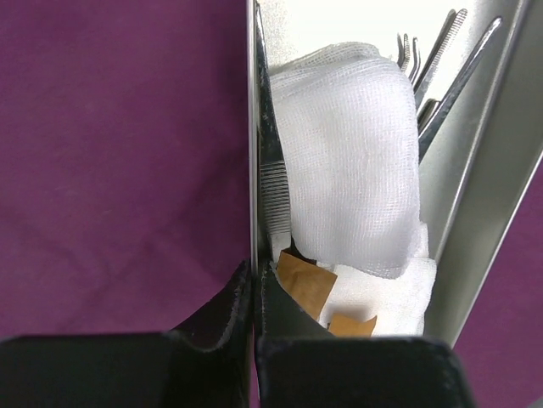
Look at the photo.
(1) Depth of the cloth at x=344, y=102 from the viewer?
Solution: About 4.2 inches.
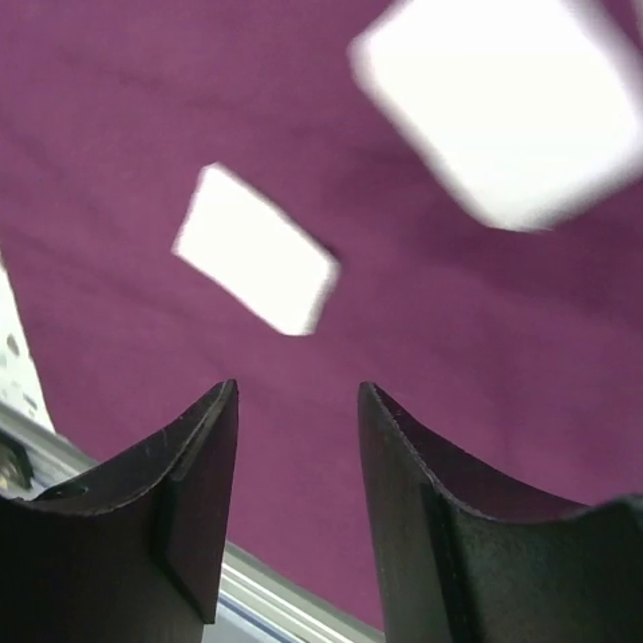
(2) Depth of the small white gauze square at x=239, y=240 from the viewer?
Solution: About 8.4 inches.
